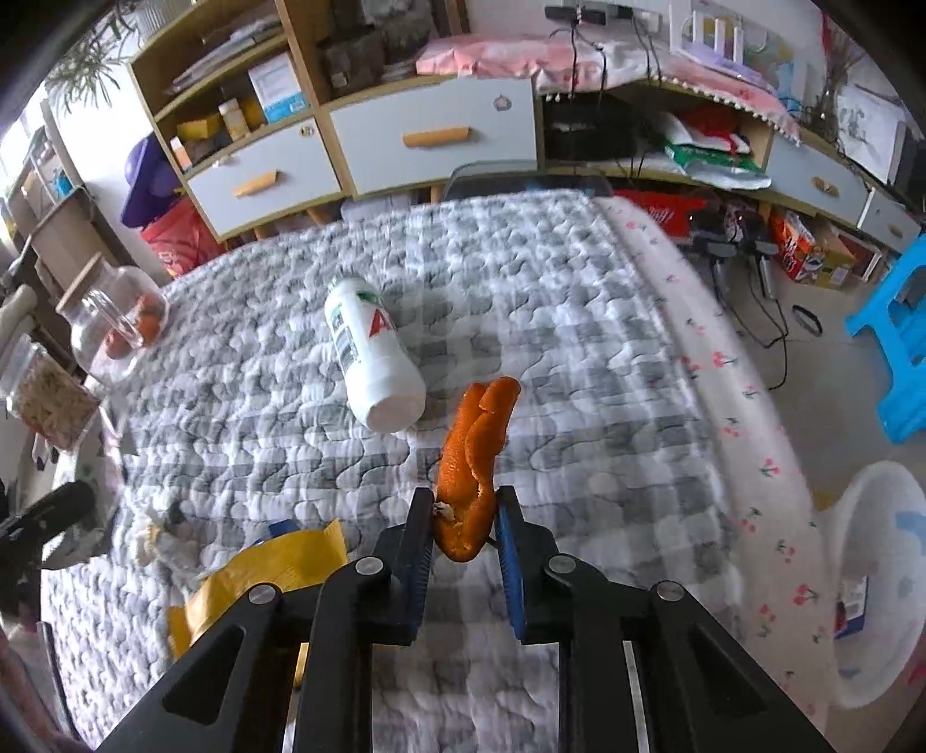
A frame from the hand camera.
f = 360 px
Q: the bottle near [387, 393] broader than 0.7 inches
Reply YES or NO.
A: YES
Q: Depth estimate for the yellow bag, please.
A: 4.8 inches
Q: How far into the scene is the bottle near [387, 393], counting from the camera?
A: 6.1 inches
